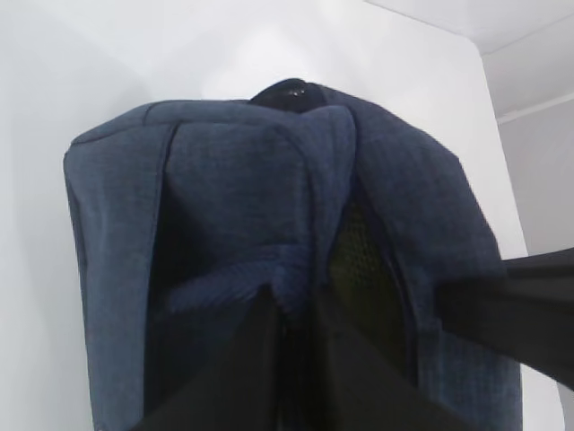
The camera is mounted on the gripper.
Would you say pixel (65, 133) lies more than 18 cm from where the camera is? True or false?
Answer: True.
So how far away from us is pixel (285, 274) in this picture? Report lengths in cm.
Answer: About 10.8 cm.
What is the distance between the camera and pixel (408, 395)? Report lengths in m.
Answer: About 0.070 m.
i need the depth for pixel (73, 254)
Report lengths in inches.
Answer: About 10.5 in.
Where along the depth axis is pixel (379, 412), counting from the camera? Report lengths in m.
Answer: About 0.065 m.
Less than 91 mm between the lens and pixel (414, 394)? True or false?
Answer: True.
